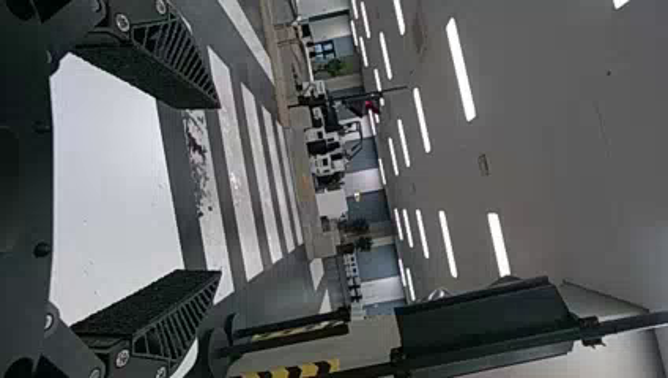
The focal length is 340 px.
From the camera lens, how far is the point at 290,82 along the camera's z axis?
8013 mm

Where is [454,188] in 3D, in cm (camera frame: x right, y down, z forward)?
(182.9, 1.1, 543.6)

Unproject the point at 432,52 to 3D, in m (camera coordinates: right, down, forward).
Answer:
(1.440, -2.090, 5.281)

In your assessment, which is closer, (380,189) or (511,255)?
(511,255)

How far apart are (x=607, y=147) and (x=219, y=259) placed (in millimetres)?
2749

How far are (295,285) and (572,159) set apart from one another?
12.500 ft

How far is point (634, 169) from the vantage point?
1962 millimetres

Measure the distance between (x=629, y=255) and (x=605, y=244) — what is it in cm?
19.2

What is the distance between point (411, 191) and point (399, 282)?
646.2 cm

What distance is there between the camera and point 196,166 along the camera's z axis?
2.48 m

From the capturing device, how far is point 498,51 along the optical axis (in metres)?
3.25

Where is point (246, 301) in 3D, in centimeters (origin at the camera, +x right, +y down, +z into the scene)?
(-80.8, 99.4, 297.0)

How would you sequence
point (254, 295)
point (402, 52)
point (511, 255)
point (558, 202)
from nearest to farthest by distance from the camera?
point (558, 202)
point (254, 295)
point (511, 255)
point (402, 52)

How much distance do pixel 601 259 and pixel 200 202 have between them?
285.4 centimetres

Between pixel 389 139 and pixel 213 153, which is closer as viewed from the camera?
pixel 213 153

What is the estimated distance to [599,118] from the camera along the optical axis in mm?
2149

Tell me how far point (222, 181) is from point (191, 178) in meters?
0.58

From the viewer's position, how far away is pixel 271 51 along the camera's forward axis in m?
6.66

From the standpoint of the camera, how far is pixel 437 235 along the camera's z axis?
23.524 feet

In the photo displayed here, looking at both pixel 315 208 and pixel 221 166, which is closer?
pixel 221 166

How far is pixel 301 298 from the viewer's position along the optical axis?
17.198ft

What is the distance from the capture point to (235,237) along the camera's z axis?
3.00 m

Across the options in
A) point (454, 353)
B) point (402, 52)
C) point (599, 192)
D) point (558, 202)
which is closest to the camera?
point (454, 353)
